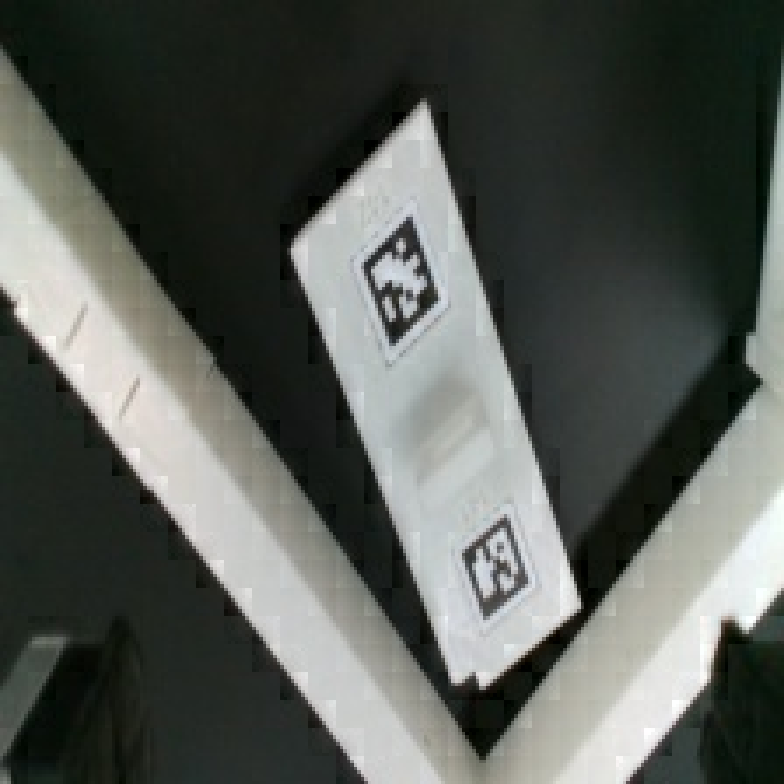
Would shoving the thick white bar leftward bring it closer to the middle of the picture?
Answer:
no
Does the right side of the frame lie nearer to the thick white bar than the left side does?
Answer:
no
